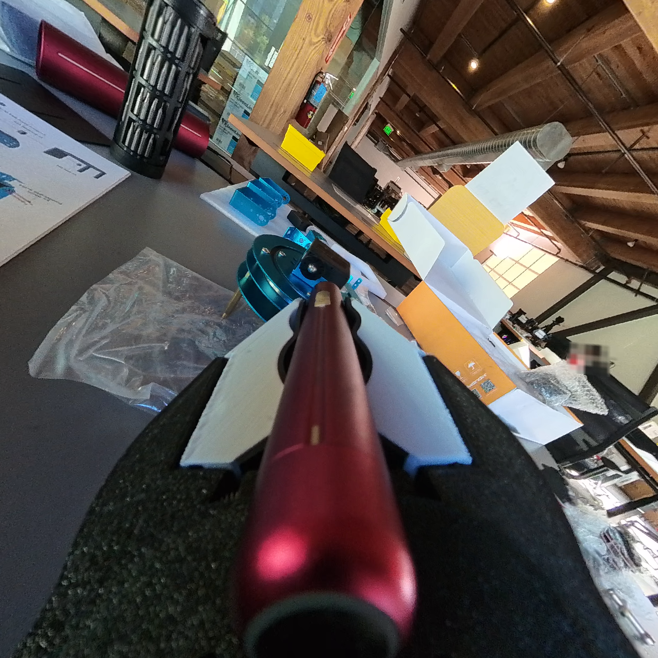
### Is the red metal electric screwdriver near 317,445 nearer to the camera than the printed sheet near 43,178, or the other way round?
the red metal electric screwdriver

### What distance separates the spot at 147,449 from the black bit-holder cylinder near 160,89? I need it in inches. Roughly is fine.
about 15 inches

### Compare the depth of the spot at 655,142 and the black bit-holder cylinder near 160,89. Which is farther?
the spot at 655,142

